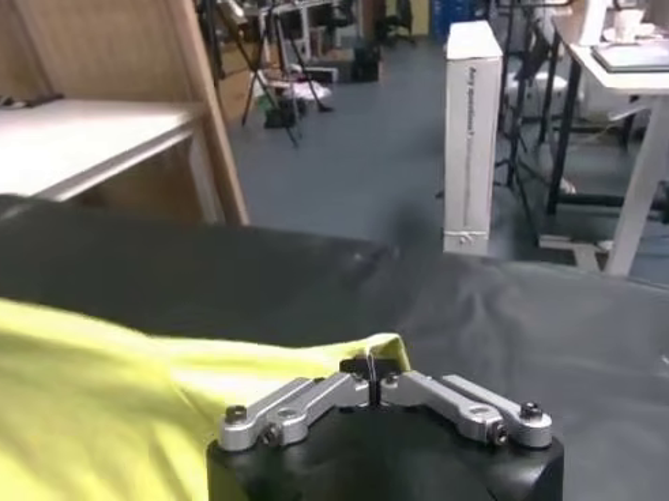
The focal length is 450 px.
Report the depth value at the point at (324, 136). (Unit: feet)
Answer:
About 11.2ft
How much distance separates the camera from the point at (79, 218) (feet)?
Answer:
About 2.1ft
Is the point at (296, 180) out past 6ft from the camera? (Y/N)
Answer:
Y
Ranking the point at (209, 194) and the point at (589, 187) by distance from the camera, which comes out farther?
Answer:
The point at (589, 187)
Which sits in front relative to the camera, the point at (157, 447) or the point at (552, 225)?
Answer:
The point at (157, 447)
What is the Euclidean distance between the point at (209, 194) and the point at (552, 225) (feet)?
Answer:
About 5.1ft
